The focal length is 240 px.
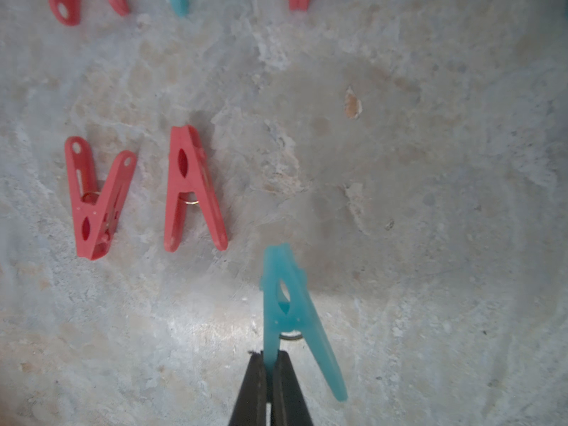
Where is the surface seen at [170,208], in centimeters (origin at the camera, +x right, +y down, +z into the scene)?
(-5.4, -0.2, 10.8)

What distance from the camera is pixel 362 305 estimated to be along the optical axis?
0.403 feet

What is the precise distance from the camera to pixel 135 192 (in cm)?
12.1

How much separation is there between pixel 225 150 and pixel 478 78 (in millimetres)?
112

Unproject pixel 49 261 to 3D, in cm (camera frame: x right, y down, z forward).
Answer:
(-13.6, 2.6, 12.8)

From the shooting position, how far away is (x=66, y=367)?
136 millimetres

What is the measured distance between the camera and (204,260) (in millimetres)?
124

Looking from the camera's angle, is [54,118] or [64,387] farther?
[64,387]

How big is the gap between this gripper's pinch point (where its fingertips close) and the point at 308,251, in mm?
50

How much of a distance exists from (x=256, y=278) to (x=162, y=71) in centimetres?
10.5

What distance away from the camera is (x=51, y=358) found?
136 millimetres

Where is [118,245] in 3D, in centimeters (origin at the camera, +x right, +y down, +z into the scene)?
(-9.2, 1.7, 12.5)

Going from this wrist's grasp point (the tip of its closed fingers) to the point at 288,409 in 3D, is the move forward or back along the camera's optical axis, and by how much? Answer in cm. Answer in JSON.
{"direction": "back", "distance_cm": 2.9}

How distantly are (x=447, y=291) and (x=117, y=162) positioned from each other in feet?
0.550

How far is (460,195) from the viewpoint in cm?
11.4

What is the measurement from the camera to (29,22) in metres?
0.112

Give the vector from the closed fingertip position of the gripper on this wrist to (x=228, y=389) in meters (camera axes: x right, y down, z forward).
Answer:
(-0.027, 0.041, 0.041)

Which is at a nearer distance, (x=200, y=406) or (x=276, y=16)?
(x=276, y=16)

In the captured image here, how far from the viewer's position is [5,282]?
130mm

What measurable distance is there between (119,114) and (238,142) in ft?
0.202

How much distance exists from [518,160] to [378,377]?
4.54 inches

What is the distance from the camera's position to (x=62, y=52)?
0.113 meters

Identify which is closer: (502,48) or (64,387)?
(502,48)

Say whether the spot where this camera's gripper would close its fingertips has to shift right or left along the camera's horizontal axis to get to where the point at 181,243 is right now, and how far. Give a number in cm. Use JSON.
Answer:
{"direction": "left", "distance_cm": 4.9}

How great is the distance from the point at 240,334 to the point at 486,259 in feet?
0.414
